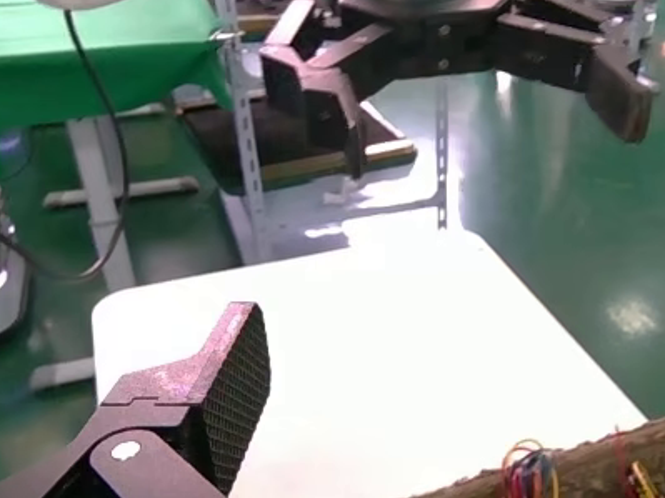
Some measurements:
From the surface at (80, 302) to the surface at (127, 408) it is 2.10 m.
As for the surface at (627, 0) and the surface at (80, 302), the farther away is the surface at (627, 0).
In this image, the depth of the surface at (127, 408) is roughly 0.11 m.
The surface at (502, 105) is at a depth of 3.45 m.
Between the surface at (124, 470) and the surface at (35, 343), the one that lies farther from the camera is the surface at (35, 343).
